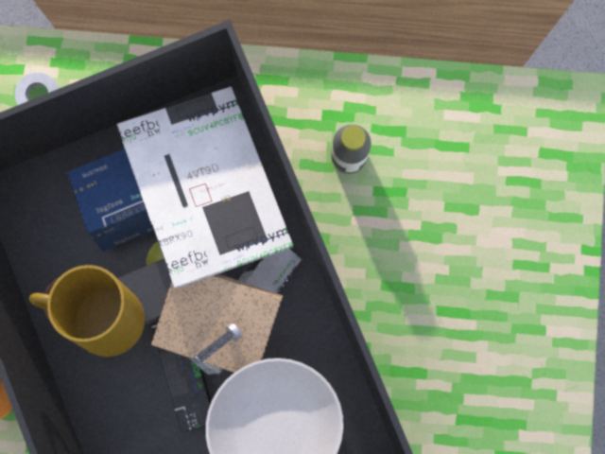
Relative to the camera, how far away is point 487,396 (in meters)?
1.424

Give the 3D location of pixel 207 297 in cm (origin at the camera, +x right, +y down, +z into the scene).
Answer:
(-11.5, 8.6, 129.0)

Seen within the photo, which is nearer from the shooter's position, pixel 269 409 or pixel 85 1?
pixel 269 409

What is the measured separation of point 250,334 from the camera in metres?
1.293

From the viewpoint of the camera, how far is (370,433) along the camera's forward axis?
1.415 metres

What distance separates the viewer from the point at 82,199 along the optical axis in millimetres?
1376

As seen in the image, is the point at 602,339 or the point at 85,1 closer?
the point at 85,1

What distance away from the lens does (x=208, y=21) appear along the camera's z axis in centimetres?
206.0

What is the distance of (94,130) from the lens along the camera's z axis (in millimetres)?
1446

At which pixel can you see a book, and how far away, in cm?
(203, 187), 130.5 cm

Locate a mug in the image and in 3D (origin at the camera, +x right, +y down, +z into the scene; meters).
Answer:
[94,310], at (-0.256, 0.103, 1.304)

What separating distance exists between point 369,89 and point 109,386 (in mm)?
538

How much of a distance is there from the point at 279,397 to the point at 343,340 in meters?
0.161

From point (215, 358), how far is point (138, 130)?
0.982ft

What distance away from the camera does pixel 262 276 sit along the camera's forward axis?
4.529ft

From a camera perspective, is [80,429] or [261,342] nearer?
[261,342]

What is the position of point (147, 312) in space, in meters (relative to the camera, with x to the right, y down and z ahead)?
(-0.190, 0.105, 1.305)

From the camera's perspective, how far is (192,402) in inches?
54.39

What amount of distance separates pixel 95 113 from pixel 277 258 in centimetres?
30.2
